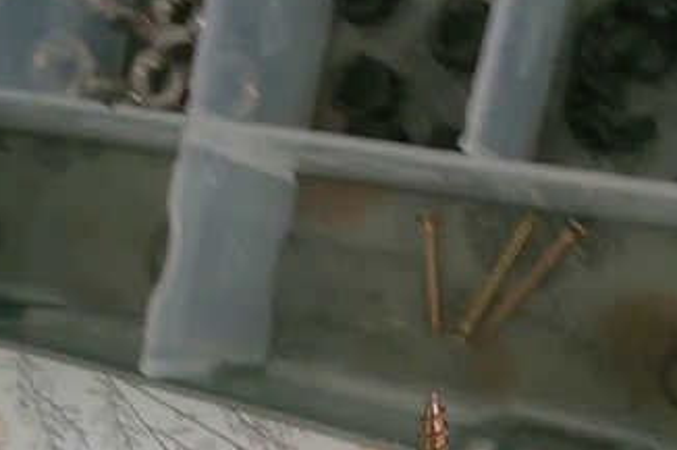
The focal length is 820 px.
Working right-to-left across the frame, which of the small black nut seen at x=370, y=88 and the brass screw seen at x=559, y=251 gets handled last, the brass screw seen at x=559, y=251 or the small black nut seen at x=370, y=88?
the small black nut
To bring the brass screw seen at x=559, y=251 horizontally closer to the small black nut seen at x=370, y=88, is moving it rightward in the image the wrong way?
yes
